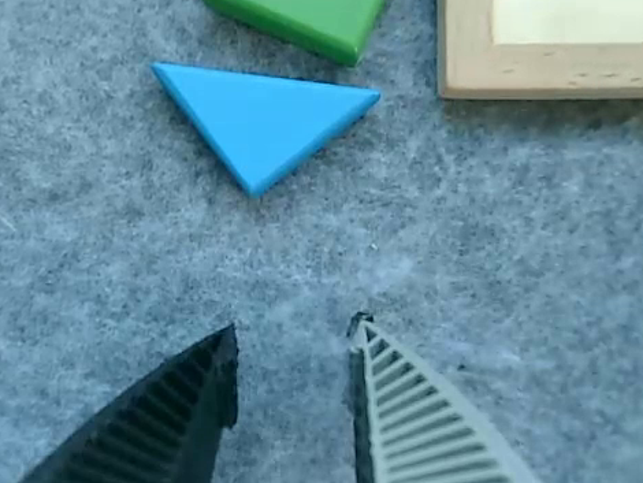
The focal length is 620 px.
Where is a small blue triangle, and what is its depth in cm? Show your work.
Position in the image: (263, 116)
Edge pixels: (251, 195), (266, 75)
Apparent span = sqrt((266 - 251)^2 + (195 - 75)^2) = 121 px
True span ≈ 2.4 cm
Depth = focal length * true span / apparent span = 620 * 2.4 / 121 = 12.3 cm
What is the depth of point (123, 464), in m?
0.089
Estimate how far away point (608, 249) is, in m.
0.128
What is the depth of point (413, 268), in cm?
12.8
